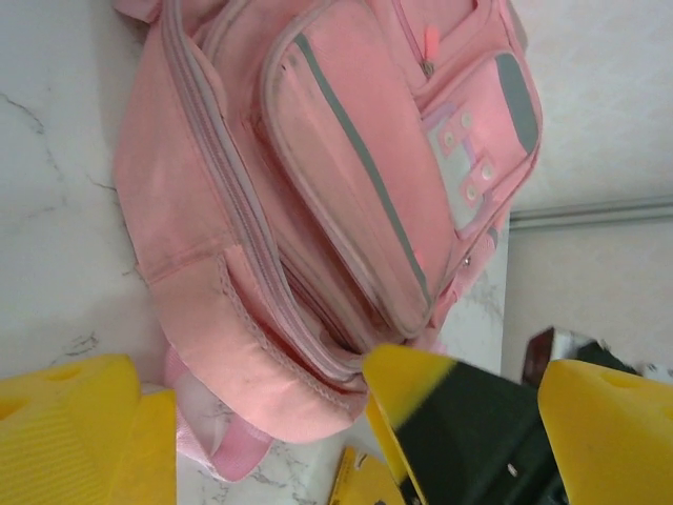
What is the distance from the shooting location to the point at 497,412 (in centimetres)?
14.4

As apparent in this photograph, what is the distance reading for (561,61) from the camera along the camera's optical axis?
0.476 meters

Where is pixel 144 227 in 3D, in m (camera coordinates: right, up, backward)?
(-0.085, 0.010, -0.183)

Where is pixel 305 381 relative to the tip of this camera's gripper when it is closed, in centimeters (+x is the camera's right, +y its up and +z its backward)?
(-1.4, -3.0, -9.3)

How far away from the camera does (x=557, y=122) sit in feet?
1.856

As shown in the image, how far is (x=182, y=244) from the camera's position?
0.175m

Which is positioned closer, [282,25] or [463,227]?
[282,25]

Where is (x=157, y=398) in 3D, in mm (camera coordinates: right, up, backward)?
(-73, -61, -168)

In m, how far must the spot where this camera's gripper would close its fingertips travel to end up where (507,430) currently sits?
0.082

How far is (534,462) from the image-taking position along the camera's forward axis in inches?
5.59

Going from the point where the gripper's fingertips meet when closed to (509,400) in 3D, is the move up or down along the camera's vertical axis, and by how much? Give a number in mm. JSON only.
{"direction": "down", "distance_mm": 24}

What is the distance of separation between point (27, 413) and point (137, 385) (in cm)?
3.1

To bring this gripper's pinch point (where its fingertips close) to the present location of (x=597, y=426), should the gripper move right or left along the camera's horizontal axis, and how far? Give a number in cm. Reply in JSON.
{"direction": "right", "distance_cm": 4.7}

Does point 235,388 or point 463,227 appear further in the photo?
point 463,227

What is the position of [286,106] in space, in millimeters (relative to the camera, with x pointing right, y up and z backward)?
(-24, 70, -199)

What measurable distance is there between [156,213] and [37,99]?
6.4 cm

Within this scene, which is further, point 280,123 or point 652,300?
point 652,300

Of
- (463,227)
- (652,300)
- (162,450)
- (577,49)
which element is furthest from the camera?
(652,300)

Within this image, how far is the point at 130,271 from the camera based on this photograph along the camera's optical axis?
193 mm

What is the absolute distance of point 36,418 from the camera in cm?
6.5

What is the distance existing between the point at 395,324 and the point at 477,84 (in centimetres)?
25.2

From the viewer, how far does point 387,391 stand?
157 millimetres

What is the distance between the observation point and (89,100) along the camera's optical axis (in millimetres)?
182

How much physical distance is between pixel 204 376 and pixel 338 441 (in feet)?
0.559

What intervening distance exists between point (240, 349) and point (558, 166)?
644 millimetres

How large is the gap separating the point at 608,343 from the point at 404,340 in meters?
0.549

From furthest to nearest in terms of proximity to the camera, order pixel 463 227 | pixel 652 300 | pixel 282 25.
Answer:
pixel 652 300
pixel 463 227
pixel 282 25
